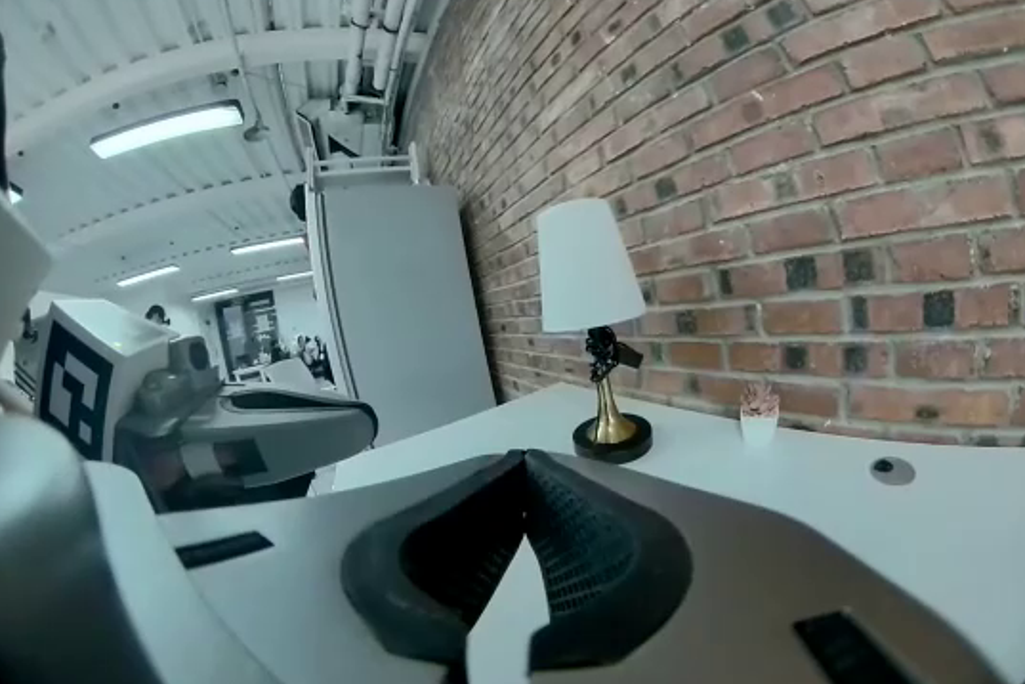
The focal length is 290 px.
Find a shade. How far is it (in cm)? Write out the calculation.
Position in the image: (588, 285)
Edge pixels: (573, 200), (595, 324)
Size in the image = √((595 - 573)² + (324 - 200)²) = 126 px
Actual size ≈ 16.9 cm
Depth = focal length · actual size / size in the image = 290 · 16.9 / 126 = 38.9 cm
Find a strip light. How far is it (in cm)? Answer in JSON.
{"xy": [296, 241], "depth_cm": 311.1}
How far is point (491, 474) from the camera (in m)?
0.086
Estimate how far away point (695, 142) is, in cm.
38.2
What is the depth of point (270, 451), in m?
0.102
